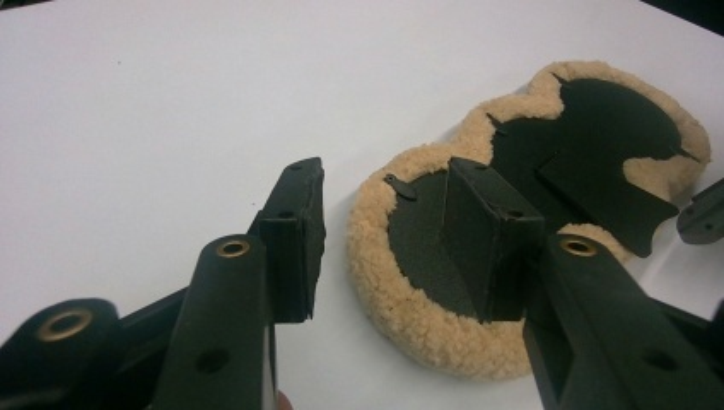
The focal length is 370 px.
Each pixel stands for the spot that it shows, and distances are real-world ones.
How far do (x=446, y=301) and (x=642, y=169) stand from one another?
16.7 centimetres

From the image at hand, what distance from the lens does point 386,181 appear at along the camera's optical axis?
0.671 feet

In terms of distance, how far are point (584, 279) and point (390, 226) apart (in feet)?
0.411

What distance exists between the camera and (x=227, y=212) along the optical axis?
0.692ft

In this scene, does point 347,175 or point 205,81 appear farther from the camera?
point 205,81

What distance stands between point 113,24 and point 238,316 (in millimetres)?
349

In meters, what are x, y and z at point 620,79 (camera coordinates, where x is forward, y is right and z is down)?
(0.296, 0.208, -0.101)

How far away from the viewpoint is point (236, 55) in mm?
299

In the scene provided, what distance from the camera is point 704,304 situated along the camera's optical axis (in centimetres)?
21.4

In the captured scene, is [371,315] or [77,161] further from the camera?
[77,161]

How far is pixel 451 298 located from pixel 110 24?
34.1 cm

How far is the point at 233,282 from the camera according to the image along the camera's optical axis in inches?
2.68

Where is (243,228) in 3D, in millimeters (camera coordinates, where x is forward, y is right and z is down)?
(206, -66, 13)

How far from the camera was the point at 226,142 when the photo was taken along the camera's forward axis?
0.242 m

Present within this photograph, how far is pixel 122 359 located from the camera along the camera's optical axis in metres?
0.062

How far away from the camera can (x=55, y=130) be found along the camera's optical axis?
230 millimetres

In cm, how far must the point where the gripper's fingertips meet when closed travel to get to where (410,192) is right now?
9.8

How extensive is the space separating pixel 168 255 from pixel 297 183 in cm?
12.9

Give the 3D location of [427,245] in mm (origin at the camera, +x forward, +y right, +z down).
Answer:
(186, 33, 20)

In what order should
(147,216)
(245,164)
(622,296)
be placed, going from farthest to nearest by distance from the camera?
(245,164)
(147,216)
(622,296)

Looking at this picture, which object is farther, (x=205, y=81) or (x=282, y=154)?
(x=205, y=81)

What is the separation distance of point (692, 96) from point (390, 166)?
1.112 feet

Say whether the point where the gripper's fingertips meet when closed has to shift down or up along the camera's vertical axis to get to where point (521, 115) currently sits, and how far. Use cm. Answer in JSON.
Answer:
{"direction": "up", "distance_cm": 5.7}

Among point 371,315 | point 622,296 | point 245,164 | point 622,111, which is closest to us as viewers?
point 622,296

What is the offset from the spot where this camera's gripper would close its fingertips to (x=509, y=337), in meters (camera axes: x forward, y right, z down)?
(0.051, 0.059, 0.061)

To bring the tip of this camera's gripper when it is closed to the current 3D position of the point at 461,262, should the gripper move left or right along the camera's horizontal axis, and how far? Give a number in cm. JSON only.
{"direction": "right", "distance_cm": 2.2}

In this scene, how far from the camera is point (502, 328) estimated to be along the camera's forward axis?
16.1cm
